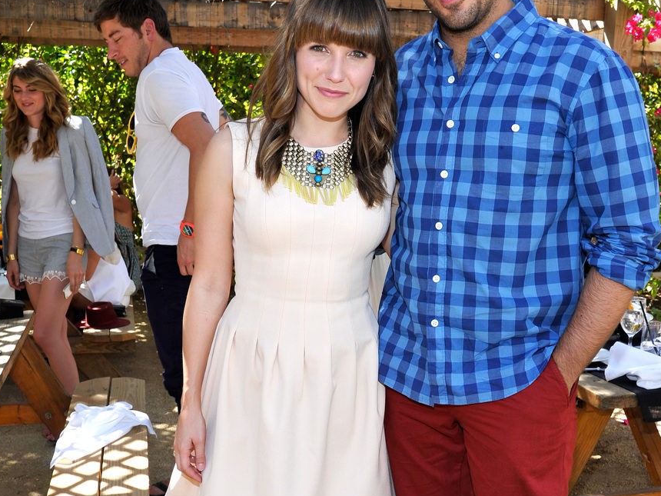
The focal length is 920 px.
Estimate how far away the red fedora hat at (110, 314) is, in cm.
666.8
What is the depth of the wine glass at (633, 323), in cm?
409.4
